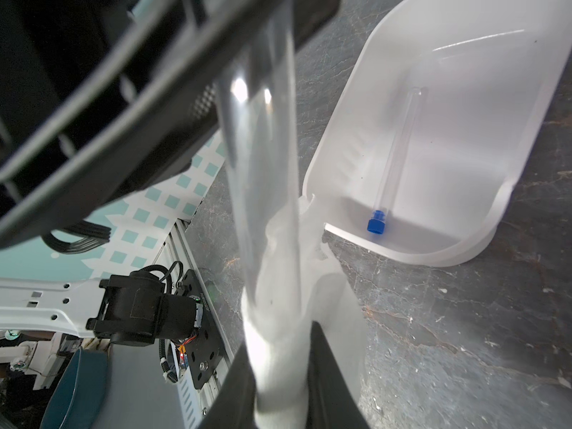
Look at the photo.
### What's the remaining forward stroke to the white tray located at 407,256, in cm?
About 7.0 cm.

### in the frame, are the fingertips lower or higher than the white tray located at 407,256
Lower.

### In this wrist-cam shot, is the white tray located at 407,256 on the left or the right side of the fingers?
Right.

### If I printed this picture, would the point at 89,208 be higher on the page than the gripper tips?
Yes.

